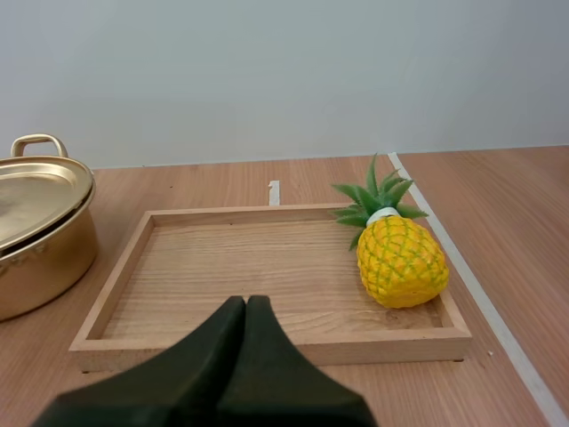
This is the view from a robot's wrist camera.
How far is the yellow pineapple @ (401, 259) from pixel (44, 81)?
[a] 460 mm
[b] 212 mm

a

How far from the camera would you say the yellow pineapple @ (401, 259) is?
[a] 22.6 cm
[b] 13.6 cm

a

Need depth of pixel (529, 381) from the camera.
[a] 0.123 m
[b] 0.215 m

b

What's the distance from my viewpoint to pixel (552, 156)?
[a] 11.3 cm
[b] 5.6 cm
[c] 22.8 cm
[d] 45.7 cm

d

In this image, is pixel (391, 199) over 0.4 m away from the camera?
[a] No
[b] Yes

a

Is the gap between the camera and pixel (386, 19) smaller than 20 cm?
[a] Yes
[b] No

b

